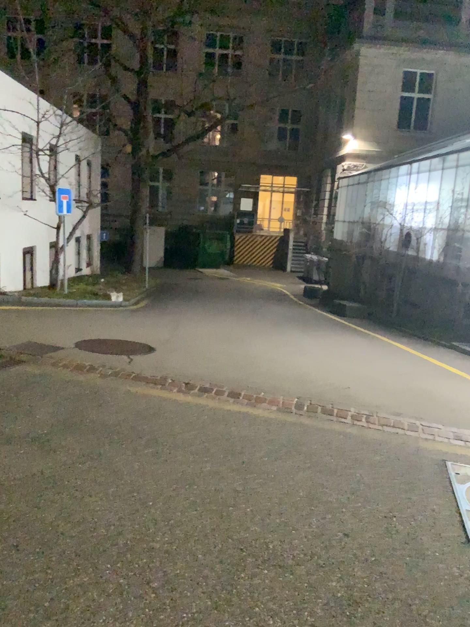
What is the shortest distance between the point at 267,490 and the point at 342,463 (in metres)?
0.76

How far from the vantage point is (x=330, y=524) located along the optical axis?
9.86ft

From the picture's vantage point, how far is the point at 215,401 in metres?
4.80

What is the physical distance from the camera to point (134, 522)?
2826mm

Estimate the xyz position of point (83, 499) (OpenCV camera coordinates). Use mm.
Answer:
(-863, 1104, 2980)

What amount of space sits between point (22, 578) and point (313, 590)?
133 centimetres

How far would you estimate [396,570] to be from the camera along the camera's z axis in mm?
2641

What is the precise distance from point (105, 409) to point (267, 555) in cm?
213

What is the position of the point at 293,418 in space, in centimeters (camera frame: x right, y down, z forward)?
(53, 99, 461)

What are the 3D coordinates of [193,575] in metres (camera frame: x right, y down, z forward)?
(-0.19, 1.27, 2.46)

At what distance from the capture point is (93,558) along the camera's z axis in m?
2.50

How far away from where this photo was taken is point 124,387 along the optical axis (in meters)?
4.91

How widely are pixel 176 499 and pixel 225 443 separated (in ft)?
3.01

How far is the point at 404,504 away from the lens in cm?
330

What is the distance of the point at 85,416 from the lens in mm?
4148

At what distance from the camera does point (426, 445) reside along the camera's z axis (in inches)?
168
